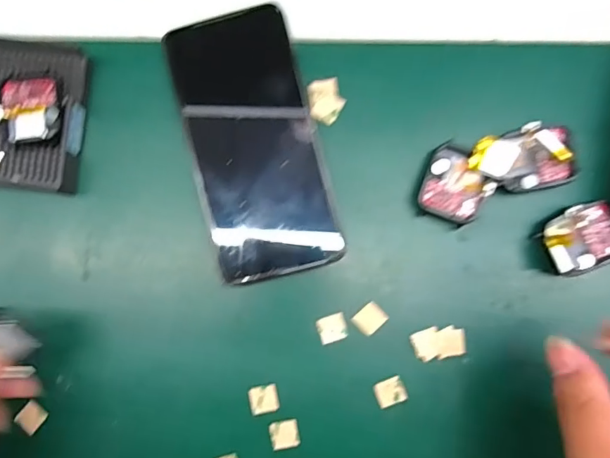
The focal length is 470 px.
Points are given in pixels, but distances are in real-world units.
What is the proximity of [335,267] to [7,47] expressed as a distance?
249mm

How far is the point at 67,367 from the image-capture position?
0.282 m

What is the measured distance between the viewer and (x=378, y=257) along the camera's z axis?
0.304 m

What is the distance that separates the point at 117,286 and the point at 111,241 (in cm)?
2.9

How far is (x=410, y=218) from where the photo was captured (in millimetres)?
312

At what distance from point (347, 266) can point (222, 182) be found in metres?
0.093

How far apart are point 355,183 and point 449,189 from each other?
0.055 m

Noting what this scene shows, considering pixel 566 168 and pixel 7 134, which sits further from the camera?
pixel 566 168

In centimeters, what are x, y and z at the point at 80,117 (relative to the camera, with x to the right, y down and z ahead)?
(-14.1, -7.0, 28.4)

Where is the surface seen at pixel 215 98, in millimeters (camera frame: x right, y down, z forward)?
(-55, -79, 288)

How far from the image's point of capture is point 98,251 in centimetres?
28.6

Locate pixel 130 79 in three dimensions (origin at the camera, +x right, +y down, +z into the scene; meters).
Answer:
(-0.115, -0.097, 0.303)

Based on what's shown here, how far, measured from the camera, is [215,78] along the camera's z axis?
0.947ft

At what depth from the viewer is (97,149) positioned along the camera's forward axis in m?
0.296

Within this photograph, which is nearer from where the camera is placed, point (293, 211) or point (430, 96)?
point (293, 211)

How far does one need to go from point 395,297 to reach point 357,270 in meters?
0.029

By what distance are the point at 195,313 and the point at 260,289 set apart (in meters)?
0.044

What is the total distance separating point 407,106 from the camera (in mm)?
322

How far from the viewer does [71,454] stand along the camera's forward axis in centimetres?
27.6

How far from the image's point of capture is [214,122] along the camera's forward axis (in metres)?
0.287
